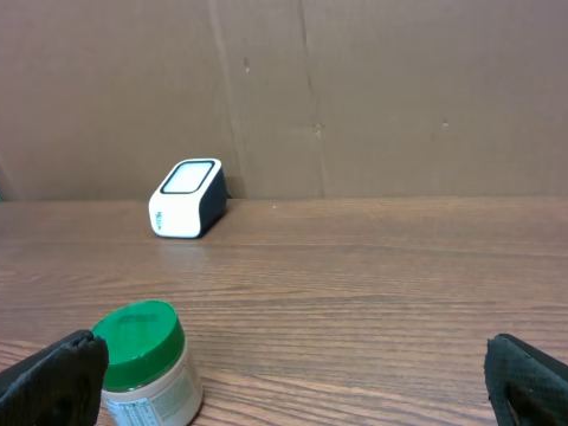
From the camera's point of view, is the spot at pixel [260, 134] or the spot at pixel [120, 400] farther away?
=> spot at pixel [260, 134]
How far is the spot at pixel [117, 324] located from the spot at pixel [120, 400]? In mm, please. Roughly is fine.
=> 53
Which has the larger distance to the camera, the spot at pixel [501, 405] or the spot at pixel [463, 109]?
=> spot at pixel [463, 109]
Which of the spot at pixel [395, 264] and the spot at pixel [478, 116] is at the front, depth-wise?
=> spot at pixel [395, 264]
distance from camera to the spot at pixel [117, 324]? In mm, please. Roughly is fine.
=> 291
